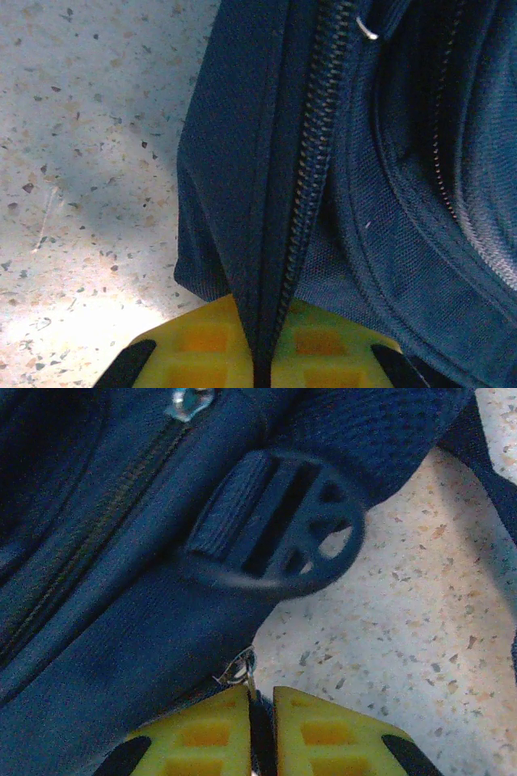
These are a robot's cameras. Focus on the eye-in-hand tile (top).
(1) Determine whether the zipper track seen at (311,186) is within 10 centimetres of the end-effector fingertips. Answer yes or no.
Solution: Yes
